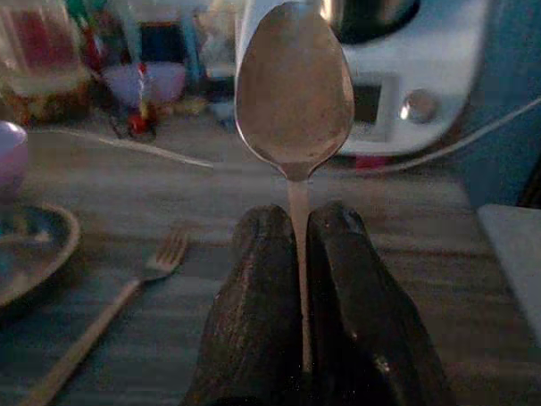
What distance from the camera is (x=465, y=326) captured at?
0.206m

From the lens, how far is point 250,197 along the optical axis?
14.02 inches

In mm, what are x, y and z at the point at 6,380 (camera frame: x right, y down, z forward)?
(-137, 93, 188)

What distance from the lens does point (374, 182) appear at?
373 millimetres

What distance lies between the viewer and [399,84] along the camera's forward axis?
1.274 feet

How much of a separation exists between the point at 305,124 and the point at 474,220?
247mm

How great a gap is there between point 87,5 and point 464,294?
0.715 m

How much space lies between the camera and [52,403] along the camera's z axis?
0.175 meters

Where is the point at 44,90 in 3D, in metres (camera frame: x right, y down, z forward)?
(-0.341, -0.170, 0.539)

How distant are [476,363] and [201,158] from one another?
13.75 inches

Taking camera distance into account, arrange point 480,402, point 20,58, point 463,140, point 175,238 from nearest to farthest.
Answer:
point 480,402 → point 175,238 → point 463,140 → point 20,58

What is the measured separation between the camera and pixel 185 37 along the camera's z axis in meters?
0.647

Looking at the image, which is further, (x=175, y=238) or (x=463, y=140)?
(x=463, y=140)

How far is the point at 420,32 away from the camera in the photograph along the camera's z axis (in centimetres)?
38.9

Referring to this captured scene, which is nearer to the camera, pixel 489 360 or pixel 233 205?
pixel 489 360

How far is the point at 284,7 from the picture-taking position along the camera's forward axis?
12.5 cm

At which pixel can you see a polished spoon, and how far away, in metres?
[294,85], 0.121 metres

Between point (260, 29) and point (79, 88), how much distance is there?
1.759 ft
